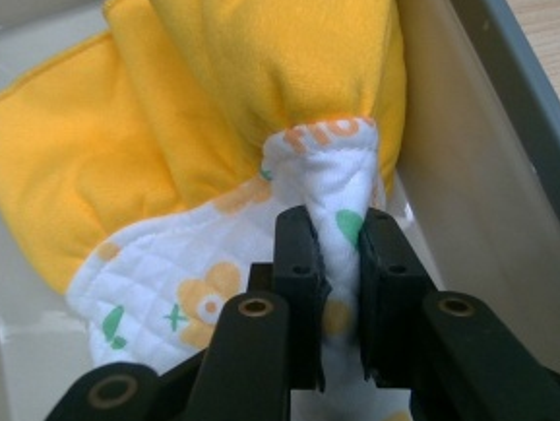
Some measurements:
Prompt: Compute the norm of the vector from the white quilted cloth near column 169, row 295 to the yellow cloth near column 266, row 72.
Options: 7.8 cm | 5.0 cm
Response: 7.8 cm

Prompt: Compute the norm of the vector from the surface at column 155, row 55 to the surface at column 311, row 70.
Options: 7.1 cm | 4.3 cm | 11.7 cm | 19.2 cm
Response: 7.1 cm

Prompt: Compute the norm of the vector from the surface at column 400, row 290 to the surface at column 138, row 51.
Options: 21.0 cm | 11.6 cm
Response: 11.6 cm

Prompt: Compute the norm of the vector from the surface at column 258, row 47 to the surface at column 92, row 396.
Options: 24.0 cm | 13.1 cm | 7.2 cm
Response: 7.2 cm

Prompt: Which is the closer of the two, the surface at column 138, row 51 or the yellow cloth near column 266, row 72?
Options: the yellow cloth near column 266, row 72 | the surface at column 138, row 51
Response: the yellow cloth near column 266, row 72

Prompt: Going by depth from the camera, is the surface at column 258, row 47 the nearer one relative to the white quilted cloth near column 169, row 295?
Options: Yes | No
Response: Yes

